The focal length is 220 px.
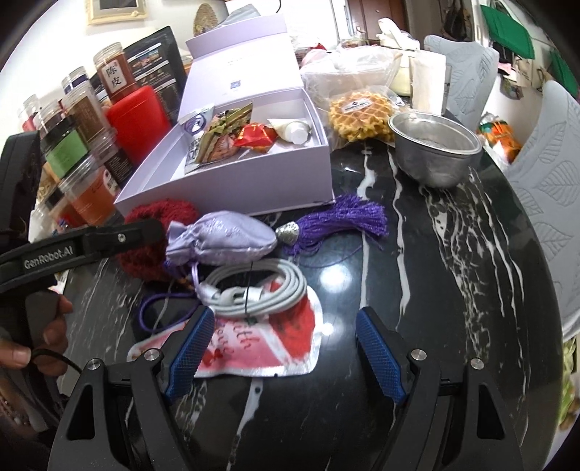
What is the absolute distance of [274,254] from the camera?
17.2 centimetres

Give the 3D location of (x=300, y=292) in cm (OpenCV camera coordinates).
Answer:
(0.9, 2.7, 13.2)

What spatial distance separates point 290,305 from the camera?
0.13 m

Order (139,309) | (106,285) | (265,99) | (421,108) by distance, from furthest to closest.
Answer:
(265,99) > (421,108) > (106,285) > (139,309)

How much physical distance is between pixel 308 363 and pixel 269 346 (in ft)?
0.08

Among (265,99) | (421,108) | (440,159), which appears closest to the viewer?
(440,159)

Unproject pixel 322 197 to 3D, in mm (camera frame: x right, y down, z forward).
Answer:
(32, -43, 189)

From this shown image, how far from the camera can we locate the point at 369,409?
9.5 cm

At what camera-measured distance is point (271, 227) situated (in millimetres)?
191

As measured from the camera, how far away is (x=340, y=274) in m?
0.15

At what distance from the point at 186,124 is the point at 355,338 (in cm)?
34.9

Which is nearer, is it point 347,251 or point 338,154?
point 347,251

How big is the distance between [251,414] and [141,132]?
0.41 metres

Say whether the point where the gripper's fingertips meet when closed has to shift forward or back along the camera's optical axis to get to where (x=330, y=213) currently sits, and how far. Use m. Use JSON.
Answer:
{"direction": "forward", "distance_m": 0.044}

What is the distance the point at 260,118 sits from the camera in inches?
12.64

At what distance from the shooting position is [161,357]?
0.223 ft

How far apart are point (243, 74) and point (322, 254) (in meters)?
0.35

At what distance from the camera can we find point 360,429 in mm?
88

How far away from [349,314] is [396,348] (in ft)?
0.19

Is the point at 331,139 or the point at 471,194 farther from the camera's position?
the point at 331,139

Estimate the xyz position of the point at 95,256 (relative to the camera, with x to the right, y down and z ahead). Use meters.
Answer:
(-0.093, 0.005, 0.080)

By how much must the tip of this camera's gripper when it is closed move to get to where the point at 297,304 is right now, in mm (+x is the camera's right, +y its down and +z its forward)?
(7, 0, 10)

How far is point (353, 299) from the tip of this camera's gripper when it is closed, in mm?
44

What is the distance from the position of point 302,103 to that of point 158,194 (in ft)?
0.85

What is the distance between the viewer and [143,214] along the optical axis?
0.17m

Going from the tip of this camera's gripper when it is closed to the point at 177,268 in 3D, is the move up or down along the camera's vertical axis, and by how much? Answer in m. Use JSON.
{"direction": "up", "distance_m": 0.022}
